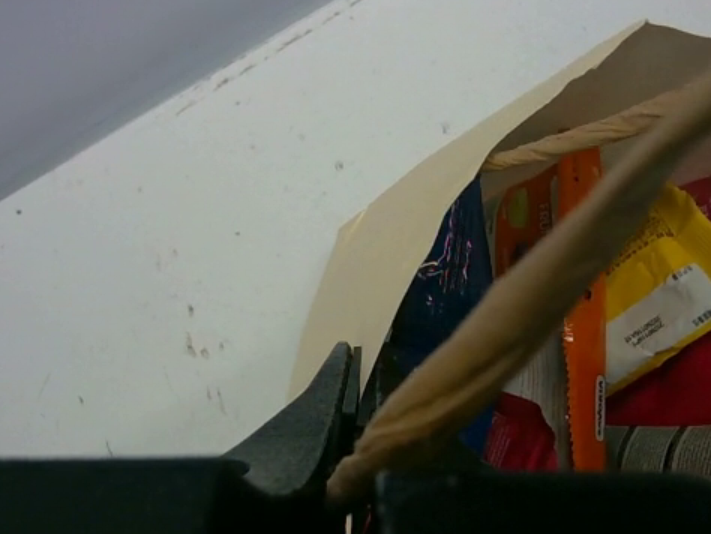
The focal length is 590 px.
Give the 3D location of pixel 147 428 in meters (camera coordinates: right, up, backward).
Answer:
(-0.152, -0.119, -0.435)

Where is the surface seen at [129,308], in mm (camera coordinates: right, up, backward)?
(-180, -33, -479)

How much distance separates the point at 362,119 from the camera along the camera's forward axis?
49.3 centimetres

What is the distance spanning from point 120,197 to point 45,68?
0.427ft

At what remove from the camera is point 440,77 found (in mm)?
489

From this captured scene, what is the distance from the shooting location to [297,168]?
19.29 inches

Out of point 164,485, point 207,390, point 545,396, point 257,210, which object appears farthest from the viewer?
point 257,210

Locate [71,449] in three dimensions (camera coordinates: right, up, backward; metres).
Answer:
(-0.212, -0.137, -0.444)

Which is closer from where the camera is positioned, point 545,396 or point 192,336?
point 545,396

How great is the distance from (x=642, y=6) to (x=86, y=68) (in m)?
0.48

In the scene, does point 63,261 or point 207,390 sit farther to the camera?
point 63,261

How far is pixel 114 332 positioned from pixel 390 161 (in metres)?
0.26

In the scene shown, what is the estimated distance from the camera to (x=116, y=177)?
534mm

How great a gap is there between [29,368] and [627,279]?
0.46 metres

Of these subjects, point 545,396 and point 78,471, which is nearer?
point 78,471

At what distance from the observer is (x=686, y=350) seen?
216mm

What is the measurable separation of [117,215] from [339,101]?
21.5 cm

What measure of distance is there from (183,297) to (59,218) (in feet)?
0.51

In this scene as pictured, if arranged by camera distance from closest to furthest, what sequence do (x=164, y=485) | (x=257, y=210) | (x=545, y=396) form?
(x=164, y=485), (x=545, y=396), (x=257, y=210)

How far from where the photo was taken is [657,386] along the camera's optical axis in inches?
8.71

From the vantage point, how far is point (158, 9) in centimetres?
53.3

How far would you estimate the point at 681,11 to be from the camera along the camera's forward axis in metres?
0.45

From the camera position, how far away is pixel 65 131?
0.58 meters
